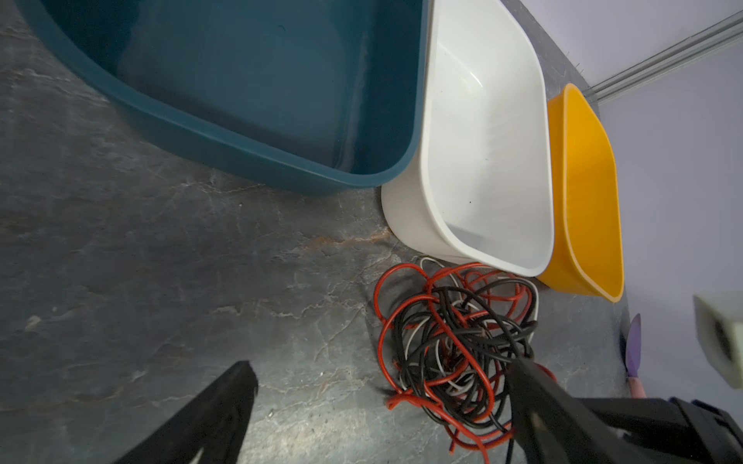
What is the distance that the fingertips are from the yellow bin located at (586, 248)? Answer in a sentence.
The distance separating the yellow bin from the fingertips is 15.9 inches.
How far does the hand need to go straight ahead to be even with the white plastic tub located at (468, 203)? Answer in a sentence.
The gripper's remaining advance to be level with the white plastic tub is 7.7 inches.
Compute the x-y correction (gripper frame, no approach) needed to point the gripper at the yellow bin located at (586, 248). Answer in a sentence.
To center the yellow bin located at (586, 248) on the tool axis, the gripper moves 11.8 inches right and 4.0 inches down.
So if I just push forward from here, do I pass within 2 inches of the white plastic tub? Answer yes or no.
No.
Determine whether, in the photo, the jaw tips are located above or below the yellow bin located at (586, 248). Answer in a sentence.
The jaw tips appear below the yellow bin located at (586, 248) in the photo.
